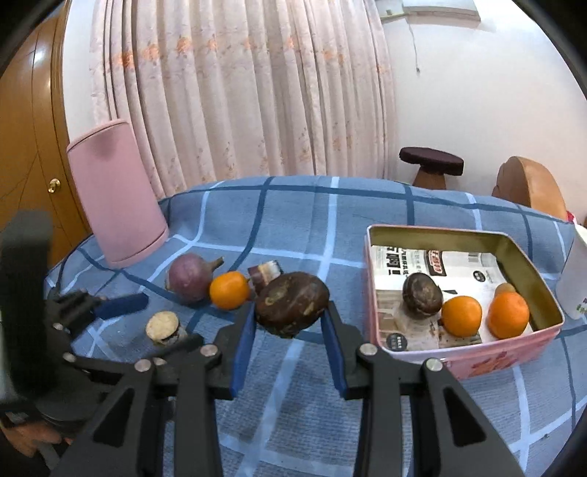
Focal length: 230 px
Can you tell how far the pink cylinder at x=117, y=195 is from the camera? approximately 260 mm
Need depth of the blue checked cloth at x=294, y=206 from the camera. approximately 310 mm
Need the farther of the pale curtain at x=239, y=92 and the spot at x=279, y=135 from the camera. the spot at x=279, y=135
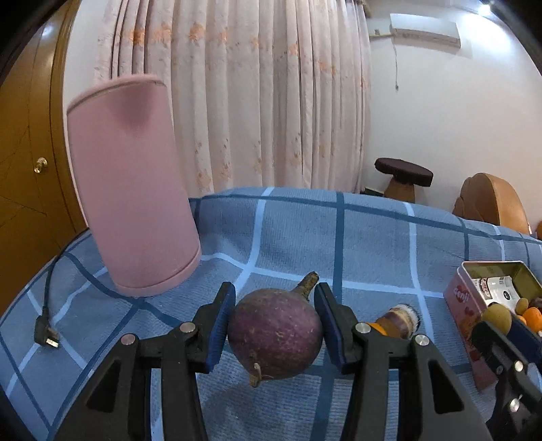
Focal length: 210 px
Can you tell how far the spot at x=357, y=185 is from the camera? approximately 2241 mm
Need depth of the tall pink cylinder at x=132, y=190 from the camera. approximately 157 mm
Need the farther of the spot at x=358, y=289 and the blue checked cloth at x=287, y=237 from the camera. the blue checked cloth at x=287, y=237
